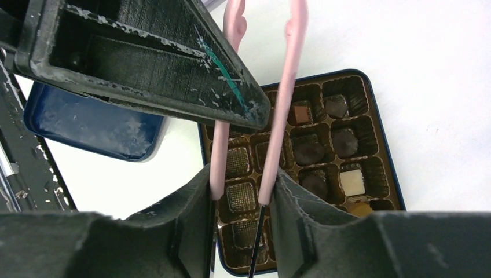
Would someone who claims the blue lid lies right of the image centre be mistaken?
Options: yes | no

yes

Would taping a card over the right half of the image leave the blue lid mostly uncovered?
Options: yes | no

yes

